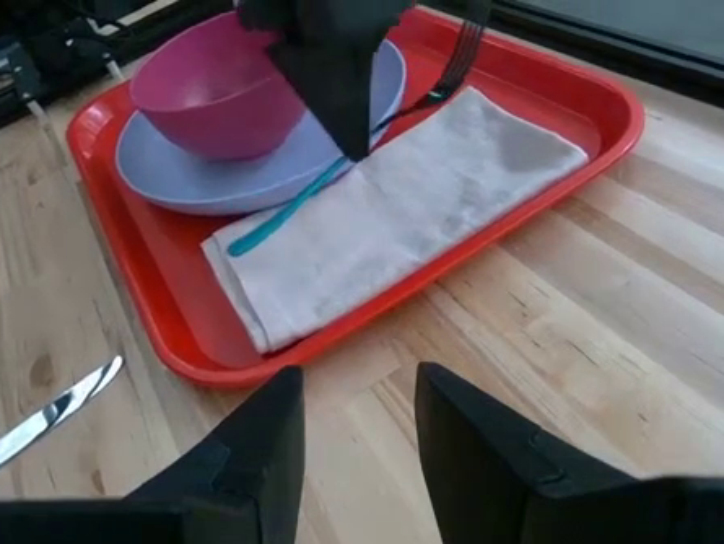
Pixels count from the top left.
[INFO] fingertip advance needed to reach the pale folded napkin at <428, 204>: 25 centimeters.
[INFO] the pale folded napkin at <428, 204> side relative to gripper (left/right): Right.
